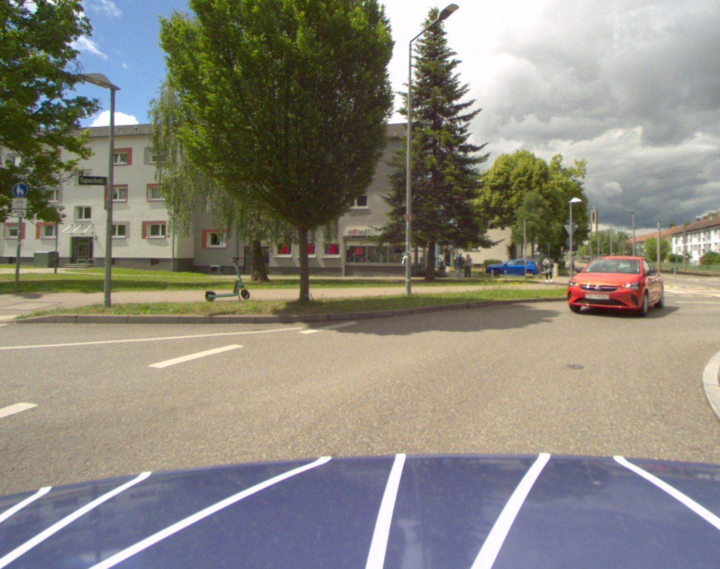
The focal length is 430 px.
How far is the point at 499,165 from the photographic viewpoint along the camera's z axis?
4525 centimetres

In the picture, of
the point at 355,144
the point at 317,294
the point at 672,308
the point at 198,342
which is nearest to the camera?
the point at 198,342

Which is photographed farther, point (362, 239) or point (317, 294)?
point (362, 239)

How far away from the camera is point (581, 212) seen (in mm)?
57401

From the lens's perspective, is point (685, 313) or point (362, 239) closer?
point (685, 313)

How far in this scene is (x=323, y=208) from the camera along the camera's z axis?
32.6 feet

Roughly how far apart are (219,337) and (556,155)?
203 feet

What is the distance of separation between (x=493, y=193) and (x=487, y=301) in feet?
119

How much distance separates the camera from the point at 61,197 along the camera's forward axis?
34817 millimetres

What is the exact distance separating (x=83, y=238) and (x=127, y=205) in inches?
227

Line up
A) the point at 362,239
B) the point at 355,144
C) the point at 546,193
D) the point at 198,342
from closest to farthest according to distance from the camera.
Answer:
1. the point at 198,342
2. the point at 355,144
3. the point at 362,239
4. the point at 546,193

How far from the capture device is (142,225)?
3292 centimetres

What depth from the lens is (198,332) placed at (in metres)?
8.98

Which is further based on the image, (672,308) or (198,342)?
(672,308)

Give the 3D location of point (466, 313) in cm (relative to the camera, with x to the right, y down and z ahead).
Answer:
(265, 69, 1023)

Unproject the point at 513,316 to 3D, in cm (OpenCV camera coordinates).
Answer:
(360, 73, 959)

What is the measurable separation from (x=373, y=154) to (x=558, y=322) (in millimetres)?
5616

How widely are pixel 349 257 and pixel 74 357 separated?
944 inches

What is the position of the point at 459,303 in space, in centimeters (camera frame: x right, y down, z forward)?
(272, 50, 1120)

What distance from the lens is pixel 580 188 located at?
58313mm

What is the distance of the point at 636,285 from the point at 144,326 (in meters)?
10.9

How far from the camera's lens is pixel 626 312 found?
9943mm

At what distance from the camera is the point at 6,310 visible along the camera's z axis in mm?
11129
